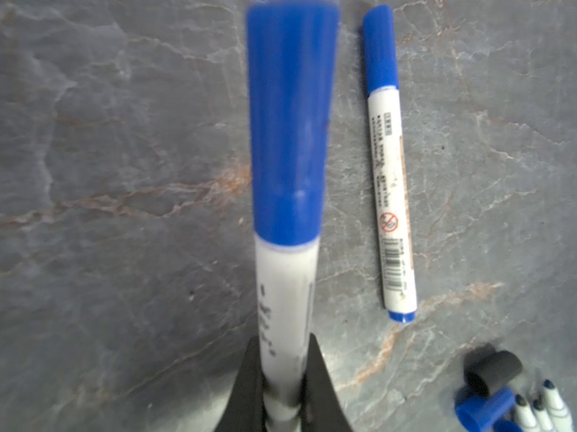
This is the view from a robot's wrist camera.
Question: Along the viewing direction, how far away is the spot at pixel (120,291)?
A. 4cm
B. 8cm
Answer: B. 8cm

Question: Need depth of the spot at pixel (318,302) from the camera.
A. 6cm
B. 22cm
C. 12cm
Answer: C. 12cm

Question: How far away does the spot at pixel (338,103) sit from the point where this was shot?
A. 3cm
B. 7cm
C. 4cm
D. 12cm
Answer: D. 12cm

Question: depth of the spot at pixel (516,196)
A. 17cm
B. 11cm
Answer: A. 17cm

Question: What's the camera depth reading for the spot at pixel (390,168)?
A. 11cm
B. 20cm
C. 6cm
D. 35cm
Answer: A. 11cm

